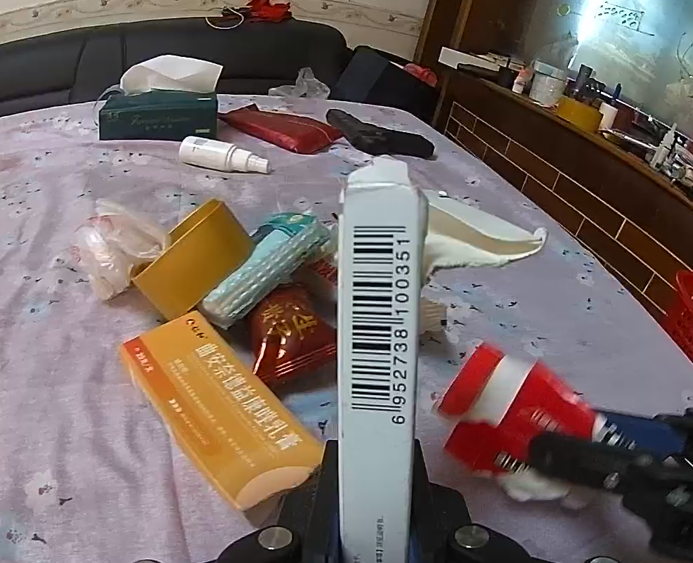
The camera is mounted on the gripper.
How far into the scene is the spot at (509, 378), counting from the camera? Use a full sentence. -> In camera coordinates, the spot at (509, 378) has a depth of 163 mm.
How far back from the lens is the spot at (65, 412)? Use a full sentence. -> The distance between the lens and the spot at (65, 412) is 170 mm.
What's nearer the camera in this picture, the spot at (329, 154) or the spot at (166, 36)? Use a full sentence. -> Comparing the spot at (329, 154) and the spot at (166, 36), the smaller distance from the camera belongs to the spot at (329, 154).
Does the spot at (62, 394) lie beyond 300 mm of the camera? (Y/N) -> N
